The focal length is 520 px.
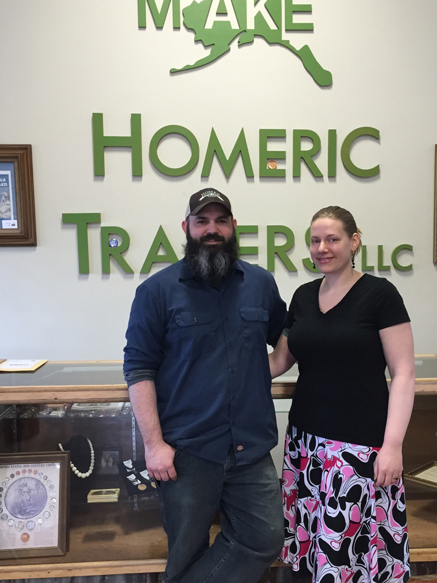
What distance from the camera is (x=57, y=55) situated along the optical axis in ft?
8.39

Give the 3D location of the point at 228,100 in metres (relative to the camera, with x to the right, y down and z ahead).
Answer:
(0.05, -0.95, 2.59)

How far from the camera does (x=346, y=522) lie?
154 centimetres

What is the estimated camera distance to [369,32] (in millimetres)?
2602

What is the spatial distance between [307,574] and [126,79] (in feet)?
7.57

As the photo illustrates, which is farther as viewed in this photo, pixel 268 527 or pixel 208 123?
pixel 208 123

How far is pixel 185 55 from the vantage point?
257 centimetres

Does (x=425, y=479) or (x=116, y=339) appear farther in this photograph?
(x=116, y=339)

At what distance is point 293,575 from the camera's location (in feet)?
5.97

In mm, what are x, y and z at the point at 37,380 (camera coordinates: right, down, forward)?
(-659, 326, 1905)

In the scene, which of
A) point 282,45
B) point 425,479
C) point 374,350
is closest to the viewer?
point 374,350

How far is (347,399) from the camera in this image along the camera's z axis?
155 cm

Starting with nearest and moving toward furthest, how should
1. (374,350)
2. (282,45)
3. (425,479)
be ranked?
(374,350) < (425,479) < (282,45)

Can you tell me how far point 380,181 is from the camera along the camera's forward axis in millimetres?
2655

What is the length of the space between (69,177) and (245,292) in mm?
1348

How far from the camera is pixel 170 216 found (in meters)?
2.62

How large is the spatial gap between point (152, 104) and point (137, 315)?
138cm

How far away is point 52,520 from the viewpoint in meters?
1.90

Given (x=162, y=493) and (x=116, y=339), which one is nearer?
(x=162, y=493)

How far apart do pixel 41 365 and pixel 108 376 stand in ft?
1.04

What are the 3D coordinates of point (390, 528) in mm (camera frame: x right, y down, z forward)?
(545, 750, 1597)

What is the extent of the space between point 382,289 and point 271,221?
1.16 m

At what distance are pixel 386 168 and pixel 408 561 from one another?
184 centimetres
